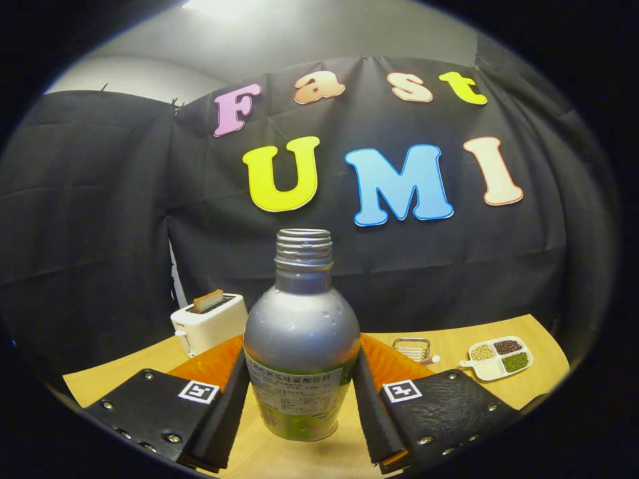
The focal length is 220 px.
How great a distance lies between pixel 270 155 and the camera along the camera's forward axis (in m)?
0.75

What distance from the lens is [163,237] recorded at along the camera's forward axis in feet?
2.94

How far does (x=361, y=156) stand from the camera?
0.66 metres

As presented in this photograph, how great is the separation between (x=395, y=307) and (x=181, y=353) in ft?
2.24

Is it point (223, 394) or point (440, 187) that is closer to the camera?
point (223, 394)

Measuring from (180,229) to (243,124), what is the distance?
631mm

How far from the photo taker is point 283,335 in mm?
85

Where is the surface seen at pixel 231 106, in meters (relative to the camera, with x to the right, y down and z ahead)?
(-0.409, -0.753, 0.804)

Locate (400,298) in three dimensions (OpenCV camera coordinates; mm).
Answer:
(264, 214, 647)

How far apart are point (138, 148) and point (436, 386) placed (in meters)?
1.31

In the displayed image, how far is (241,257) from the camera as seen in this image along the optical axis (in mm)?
798

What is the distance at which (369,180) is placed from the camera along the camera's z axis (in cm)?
66.0

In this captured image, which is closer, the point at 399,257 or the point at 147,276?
the point at 399,257

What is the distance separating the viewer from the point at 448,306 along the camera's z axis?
0.60 metres

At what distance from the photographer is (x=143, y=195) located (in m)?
0.79

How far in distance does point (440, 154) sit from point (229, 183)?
31.23 inches

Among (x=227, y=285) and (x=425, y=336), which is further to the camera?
(x=227, y=285)

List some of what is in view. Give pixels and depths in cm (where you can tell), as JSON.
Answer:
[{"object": "open silver metal bottle", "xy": [301, 319], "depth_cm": 8.8}, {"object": "small wire rack", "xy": [411, 347]}, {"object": "desk", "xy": [286, 456]}, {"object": "white toaster", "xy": [208, 322], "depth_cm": 42.0}]
